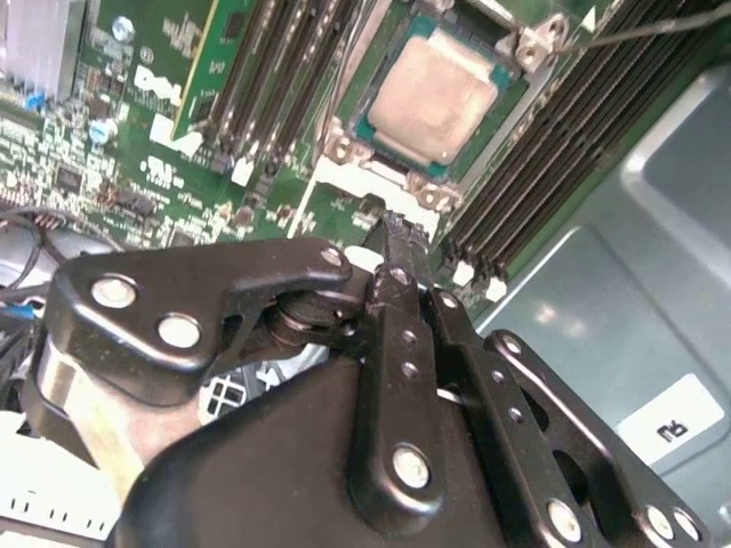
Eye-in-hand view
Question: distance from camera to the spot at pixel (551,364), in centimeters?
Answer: Somewhere near 19.7cm.

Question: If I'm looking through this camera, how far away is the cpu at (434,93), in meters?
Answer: Looks like 0.182m.

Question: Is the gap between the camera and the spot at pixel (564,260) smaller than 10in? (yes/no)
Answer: Yes.

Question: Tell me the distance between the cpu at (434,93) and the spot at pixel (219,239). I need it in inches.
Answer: approx 5.0in

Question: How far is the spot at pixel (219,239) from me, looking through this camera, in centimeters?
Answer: The camera is 23.3cm from the spot at pixel (219,239).

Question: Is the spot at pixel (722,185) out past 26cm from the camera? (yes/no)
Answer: No.

